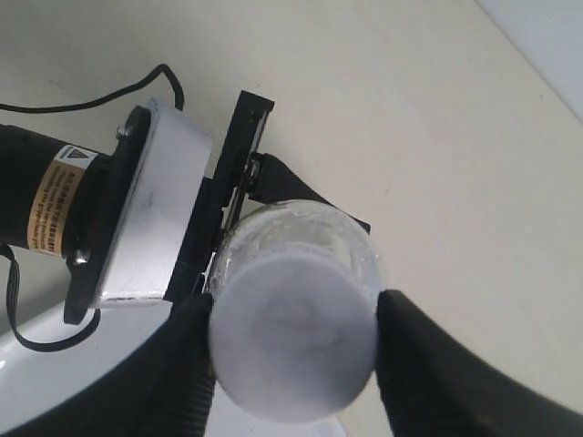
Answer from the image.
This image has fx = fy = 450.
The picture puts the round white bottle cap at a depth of 10 centimetres.
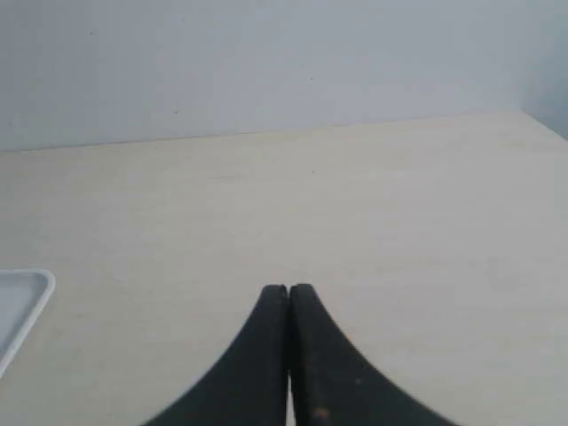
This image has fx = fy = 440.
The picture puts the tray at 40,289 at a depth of 40 centimetres.
